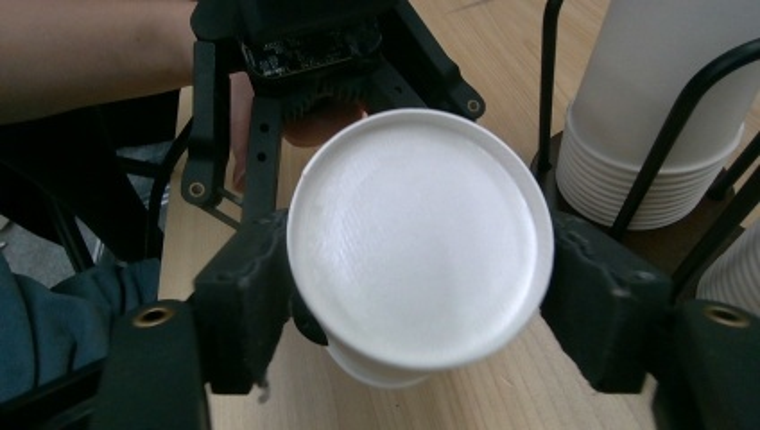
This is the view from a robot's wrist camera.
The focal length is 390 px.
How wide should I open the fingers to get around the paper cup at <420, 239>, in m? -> 0.051
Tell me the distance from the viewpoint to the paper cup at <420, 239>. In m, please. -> 0.077
